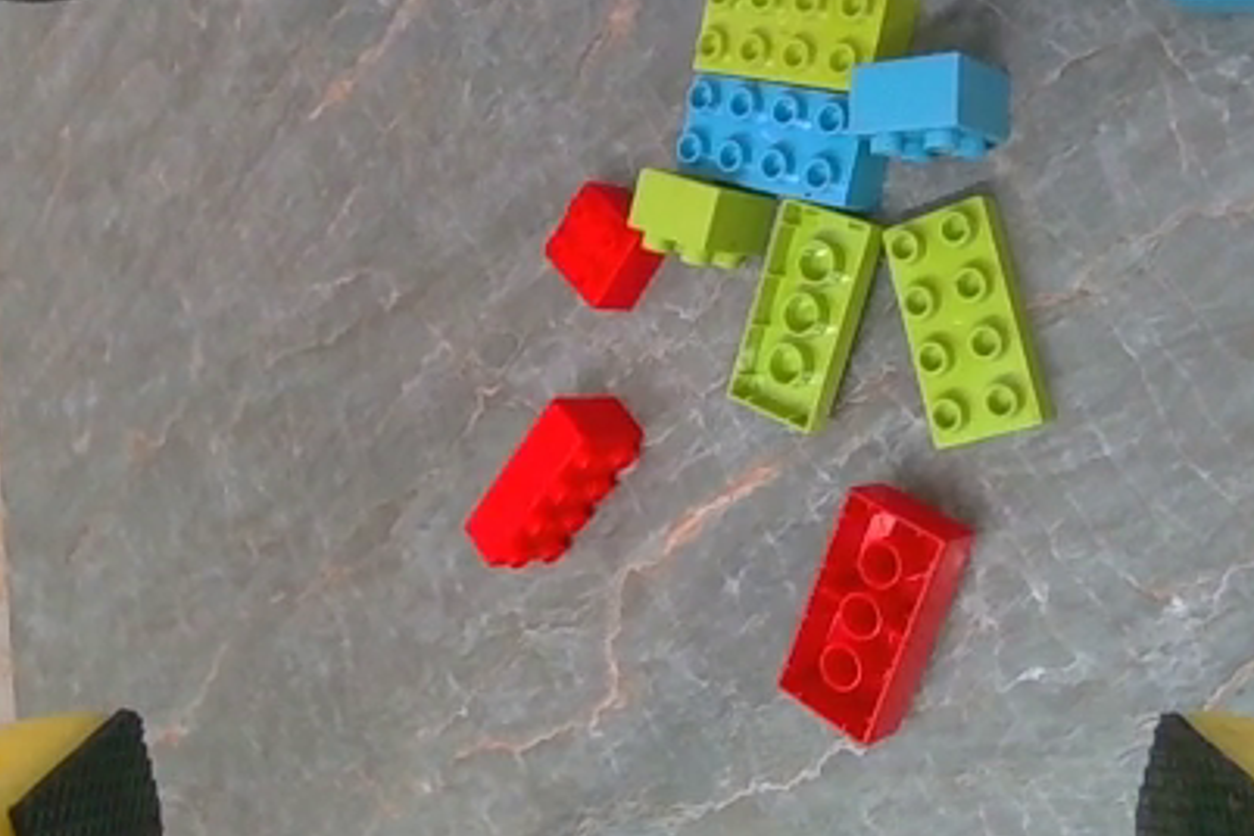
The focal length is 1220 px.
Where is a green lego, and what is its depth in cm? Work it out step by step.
Location: (809, 301)
Opposite edges: (775, 420), (834, 213)
Size in the image = sqrt((834 - 775)^2 + (420 - 213)^2) = 215 px
Actual size: about 6.4 cm
Depth = focal length * actual size / size in the image = 1220 * 6.4 / 215 = 36.3 cm
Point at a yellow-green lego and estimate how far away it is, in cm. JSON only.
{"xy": [790, 29], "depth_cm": 36.0}
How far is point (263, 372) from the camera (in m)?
0.565
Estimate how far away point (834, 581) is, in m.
0.342
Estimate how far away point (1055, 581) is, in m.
0.321
